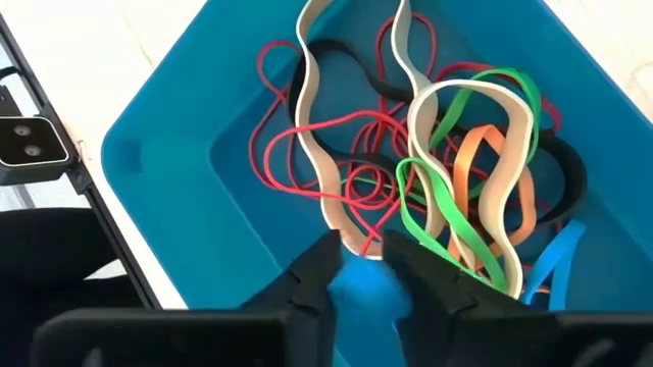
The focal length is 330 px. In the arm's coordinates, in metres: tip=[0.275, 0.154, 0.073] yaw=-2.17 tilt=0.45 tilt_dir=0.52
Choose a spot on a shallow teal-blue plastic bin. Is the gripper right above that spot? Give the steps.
Shallow teal-blue plastic bin: at (228, 229)
Where the gripper would land: (397, 205)
Error right in the image ≈ -0.102 m
Error up in the image ≈ -0.024 m
Image right, in the arm's axes = (cos(yaw), sin(yaw)) = (cos(-2.17), sin(-2.17)) = (-0.564, -0.826)
Image up, in the arm's axes = (-sin(yaw), cos(yaw)) = (0.826, -0.564)
Move = error right × image right + error up × image up = -0.102 × (-0.564, -0.826) + (-0.024) × (0.826, -0.564) = (0.038, 0.098) m
Target = tip + move = (0.275, 0.154) + (0.038, 0.098) = (0.313, 0.252) m
Length of the move = √(0.038² + 0.098²) = 0.105 m
Lined up (within 0.02 m)? 0.105 ≥ 0.02, so no
